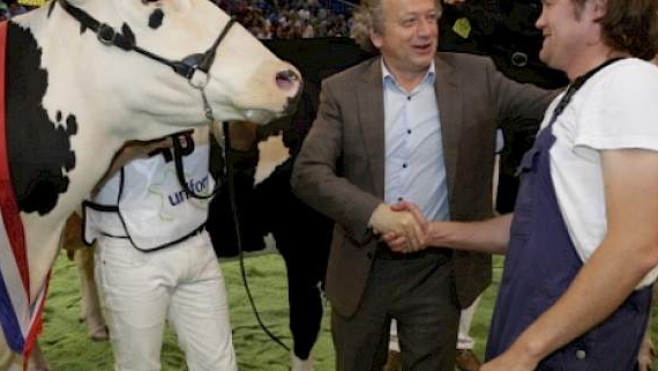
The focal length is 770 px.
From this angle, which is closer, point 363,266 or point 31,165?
point 31,165

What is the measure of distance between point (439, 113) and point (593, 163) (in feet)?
3.00

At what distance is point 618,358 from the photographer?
60.6 inches

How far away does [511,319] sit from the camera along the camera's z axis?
1.60 m

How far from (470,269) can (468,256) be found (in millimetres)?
43

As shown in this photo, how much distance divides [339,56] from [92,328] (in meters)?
1.89

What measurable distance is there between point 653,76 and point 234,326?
10.2 feet

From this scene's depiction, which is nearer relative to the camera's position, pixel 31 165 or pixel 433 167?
pixel 31 165

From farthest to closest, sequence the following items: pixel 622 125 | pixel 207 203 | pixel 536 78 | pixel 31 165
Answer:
pixel 536 78 → pixel 207 203 → pixel 31 165 → pixel 622 125

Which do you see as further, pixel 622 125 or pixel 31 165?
pixel 31 165

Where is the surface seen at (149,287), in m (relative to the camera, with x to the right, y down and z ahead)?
(-0.52, 0.29, 2.18)

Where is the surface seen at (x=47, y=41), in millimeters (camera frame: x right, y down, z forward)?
(-704, -363, 1880)

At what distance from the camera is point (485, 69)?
7.99ft

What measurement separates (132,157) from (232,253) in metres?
1.34

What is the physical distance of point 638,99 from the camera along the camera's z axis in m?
1.36

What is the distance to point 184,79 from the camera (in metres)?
1.77

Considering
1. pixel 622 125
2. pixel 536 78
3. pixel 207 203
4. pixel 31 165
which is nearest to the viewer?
pixel 622 125

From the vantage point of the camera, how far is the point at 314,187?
224cm

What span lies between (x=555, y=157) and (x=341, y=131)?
0.96 meters

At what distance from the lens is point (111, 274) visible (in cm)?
220

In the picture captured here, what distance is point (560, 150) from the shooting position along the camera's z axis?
147cm

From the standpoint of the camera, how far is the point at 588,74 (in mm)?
1505

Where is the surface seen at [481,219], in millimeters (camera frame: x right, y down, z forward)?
(461, 102, 2420)
